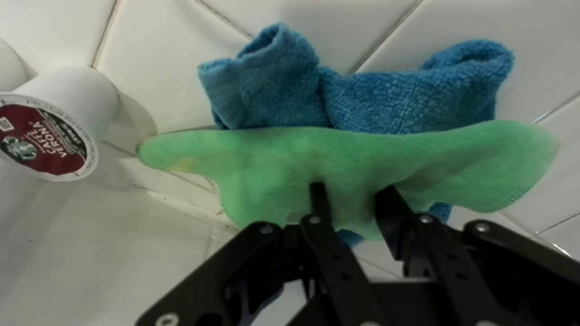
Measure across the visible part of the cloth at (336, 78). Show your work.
Physical span ≈ 14.0 cm
Endpoints: (198, 75), (502, 83)
Span in pixels = sqrt((502 - 198)^2 + (83 - 75)^2) = 304 px
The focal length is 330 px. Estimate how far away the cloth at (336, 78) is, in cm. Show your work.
Distance = focal length * physical span / span in pixels = 330 * 14.0 / 304 = 15.2 cm
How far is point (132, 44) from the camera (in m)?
0.165
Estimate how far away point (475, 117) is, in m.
0.164
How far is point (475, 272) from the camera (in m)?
0.090
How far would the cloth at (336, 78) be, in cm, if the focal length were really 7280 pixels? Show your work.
Distance = focal length * physical span / span in pixels = 7280 * 14.0 / 304 = 335.3 cm
